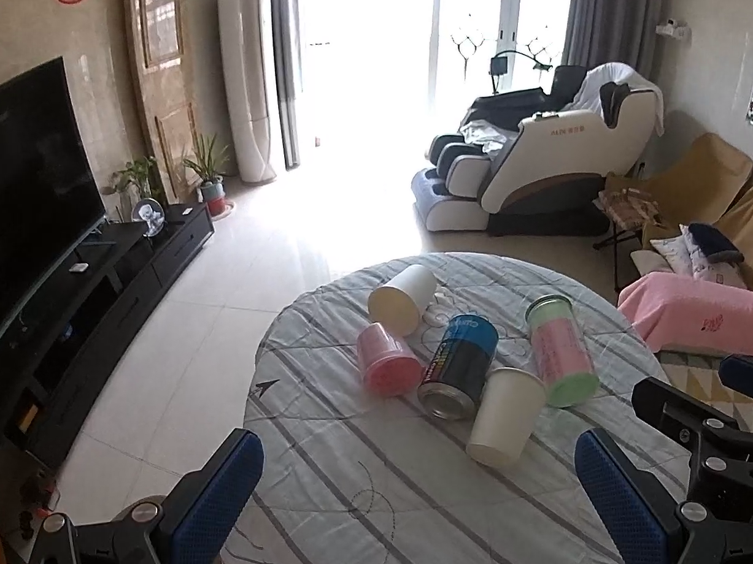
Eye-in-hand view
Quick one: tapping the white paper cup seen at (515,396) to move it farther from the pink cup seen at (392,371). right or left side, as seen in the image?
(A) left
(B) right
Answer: (A)
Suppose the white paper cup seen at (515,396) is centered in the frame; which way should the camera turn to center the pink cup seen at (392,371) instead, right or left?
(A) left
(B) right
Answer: (A)
